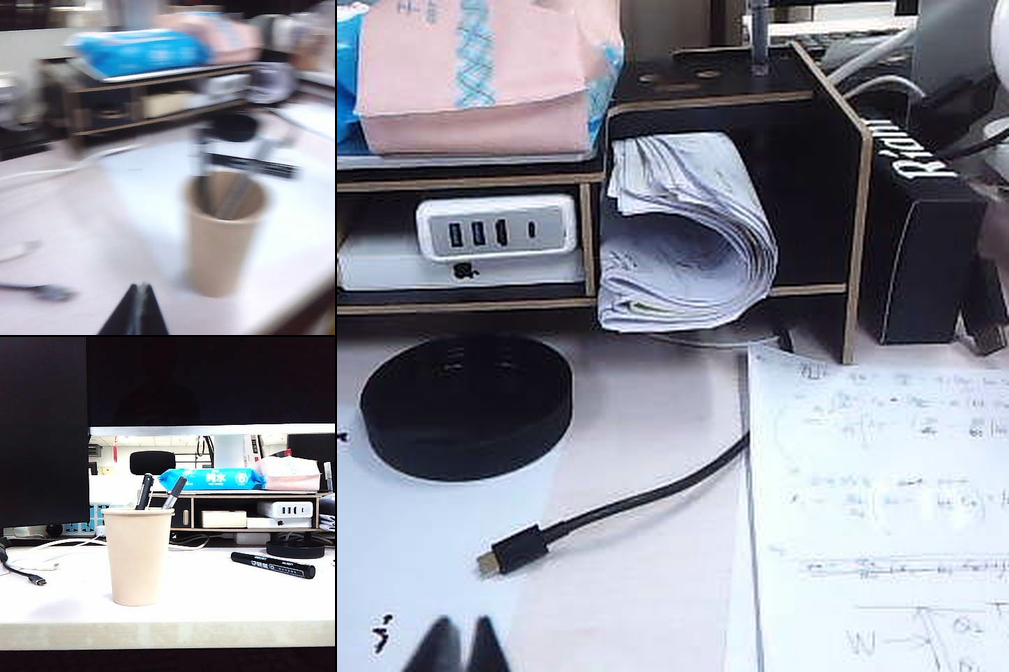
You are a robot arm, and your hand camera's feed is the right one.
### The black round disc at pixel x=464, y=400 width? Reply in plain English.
Somewhere near 0.10m.

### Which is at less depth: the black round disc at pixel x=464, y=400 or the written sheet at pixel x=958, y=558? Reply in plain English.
Going with the written sheet.

